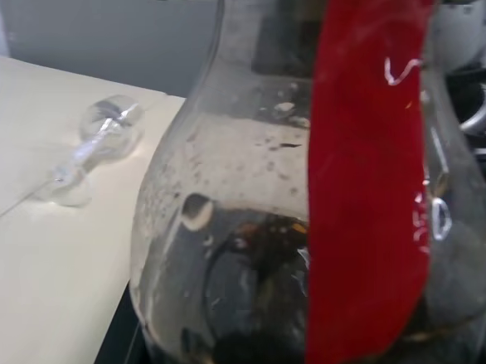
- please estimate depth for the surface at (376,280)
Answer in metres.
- Looks like 0.089 m.
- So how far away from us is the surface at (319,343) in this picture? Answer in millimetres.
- It's 82 mm away.
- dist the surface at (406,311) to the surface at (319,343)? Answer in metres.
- About 0.026 m.
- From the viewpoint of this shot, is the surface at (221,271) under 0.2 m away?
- Yes.
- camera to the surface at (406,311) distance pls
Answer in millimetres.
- Close to 87 mm.
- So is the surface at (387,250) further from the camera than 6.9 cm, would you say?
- Yes.
